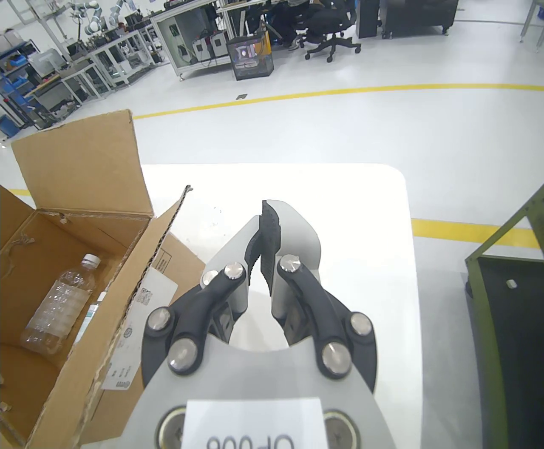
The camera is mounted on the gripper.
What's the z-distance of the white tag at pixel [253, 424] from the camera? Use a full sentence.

Measured from the camera, the white tag at pixel [253, 424] is 46 millimetres away.

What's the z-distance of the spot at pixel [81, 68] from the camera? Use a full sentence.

Measured from the camera, the spot at pixel [81, 68] is 3702 millimetres away.

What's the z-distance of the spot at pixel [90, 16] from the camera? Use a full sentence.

Measured from the camera, the spot at pixel [90, 16] is 3461 millimetres away.

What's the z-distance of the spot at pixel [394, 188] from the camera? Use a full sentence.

Measured from the camera, the spot at pixel [394, 188] is 372 millimetres away.

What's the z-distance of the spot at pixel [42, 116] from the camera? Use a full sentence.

Measured from the camera, the spot at pixel [42, 116] is 3735 millimetres away.

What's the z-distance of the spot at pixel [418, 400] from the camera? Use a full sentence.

Measured from the camera, the spot at pixel [418, 400] is 201 millimetres away.

